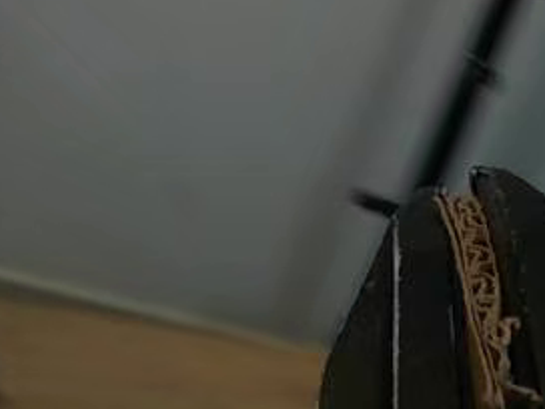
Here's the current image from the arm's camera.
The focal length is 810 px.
Q1. Give me the range from the camera to point 351,343.
A1. 0.080 metres

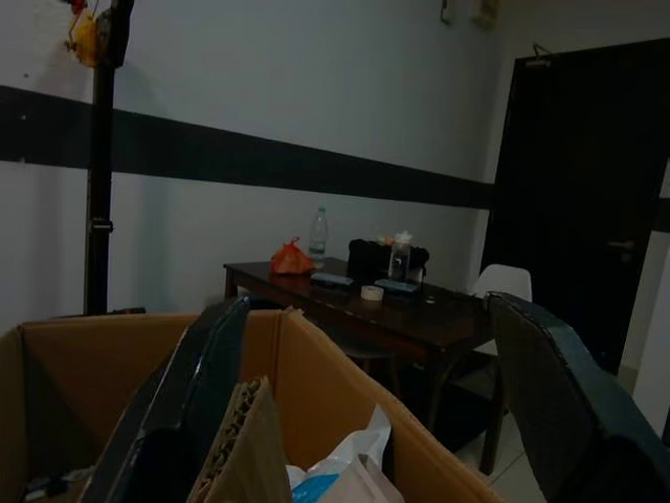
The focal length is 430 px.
Q2. Give me the range from the camera to the dark desk at 356,305.
A2. 1.064 metres

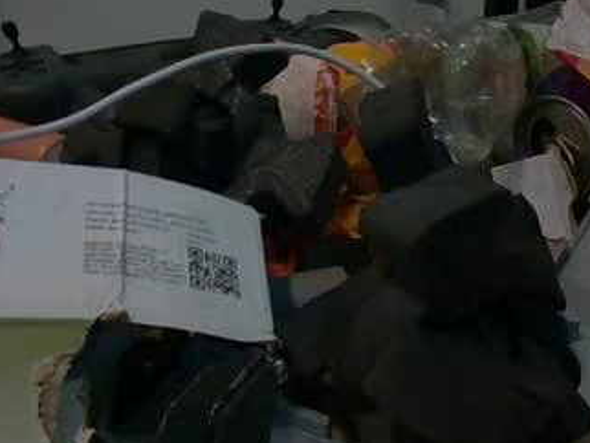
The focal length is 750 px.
Q3. Give me the range from the camera to point 581,59.
A3. 0.293 metres

